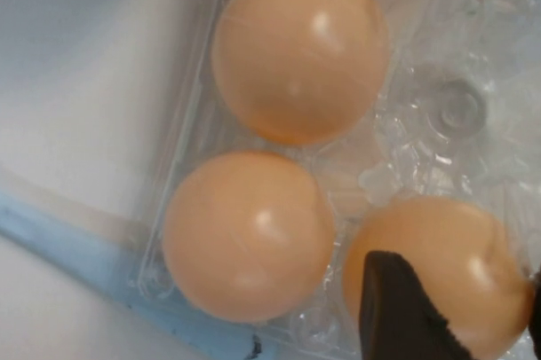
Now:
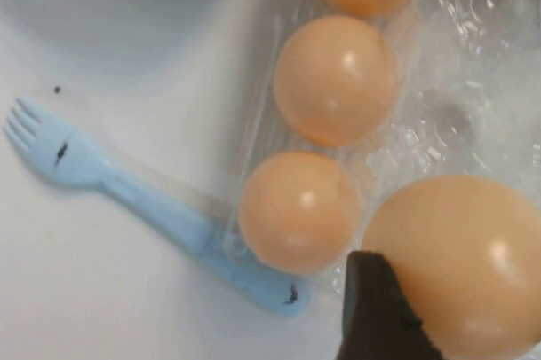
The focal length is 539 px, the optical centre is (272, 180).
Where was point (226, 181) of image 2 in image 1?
[147, 195]
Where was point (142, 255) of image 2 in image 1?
[46, 301]
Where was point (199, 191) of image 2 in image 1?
[113, 211]
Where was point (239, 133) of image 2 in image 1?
[159, 131]
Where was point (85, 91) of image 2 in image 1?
out of view
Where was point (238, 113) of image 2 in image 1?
[155, 105]
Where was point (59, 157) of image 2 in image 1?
out of view
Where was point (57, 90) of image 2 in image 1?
out of view
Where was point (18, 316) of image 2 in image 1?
out of view
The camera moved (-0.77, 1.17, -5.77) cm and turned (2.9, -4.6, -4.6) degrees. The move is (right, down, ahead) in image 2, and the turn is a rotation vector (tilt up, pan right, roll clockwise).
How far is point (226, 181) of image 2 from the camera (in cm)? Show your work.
In image 1: (147, 195)
Lens distortion: small
Without the rotation = (147, 195) rotated by (-2.9, 4.6, 4.6) degrees = (190, 214)
Shift in x = 190 - 226 = -36 px
Pixels from centre = 190 - 272 = -82 px
Depth = (focal length * move right - pixels from centre * move ahead) / shift = (539 * (-0.77) - (-82) * (-5.77)) / (-36) = (-415.03 - 473.14) / (-36) = -888.17 / (-36) = 24.7 cm
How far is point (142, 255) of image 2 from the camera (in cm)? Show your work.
In image 1: (46, 301)
Lens distortion: small
Without the rotation = (46, 301) rotated by (-2.9, 4.6, 4.6) degrees = (83, 309)
Shift in x = 83 - 142 = -59 px
Pixels from centre = 83 - 272 = -189 px
Depth = (focal length * move right - pixels from centre * move ahead) / shift = (539 * (-0.77) - (-189) * (-5.77)) / (-59) = (-415.03 - 1090.53) / (-59) = -1505.56 / (-59) = 25.5 cm
